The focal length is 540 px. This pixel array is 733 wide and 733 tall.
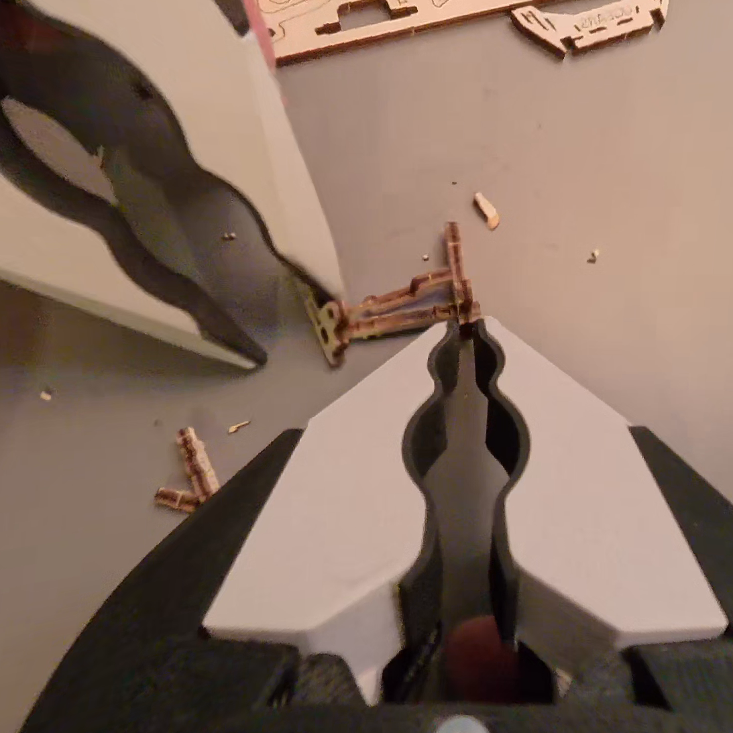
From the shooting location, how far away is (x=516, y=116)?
6.63 inches

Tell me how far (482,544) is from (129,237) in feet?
0.374

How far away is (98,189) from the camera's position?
0.179 m

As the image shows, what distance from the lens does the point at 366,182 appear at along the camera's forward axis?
0.170m

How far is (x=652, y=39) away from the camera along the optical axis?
0.551 ft

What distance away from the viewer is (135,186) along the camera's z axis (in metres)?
0.179

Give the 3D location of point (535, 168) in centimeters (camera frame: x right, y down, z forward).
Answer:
(5.5, -6.2, 16.4)

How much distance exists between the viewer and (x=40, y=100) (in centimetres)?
18.9

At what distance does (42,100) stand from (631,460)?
19.9 cm

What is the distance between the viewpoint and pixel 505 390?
10.1cm

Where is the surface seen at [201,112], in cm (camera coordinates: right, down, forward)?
(-3.0, -4.9, 11.4)

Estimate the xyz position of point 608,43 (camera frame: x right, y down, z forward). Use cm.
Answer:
(8.2, -10.7, 16.9)

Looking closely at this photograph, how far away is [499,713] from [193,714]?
1.24 inches

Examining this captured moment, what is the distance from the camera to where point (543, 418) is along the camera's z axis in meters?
0.093

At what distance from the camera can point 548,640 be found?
67 millimetres
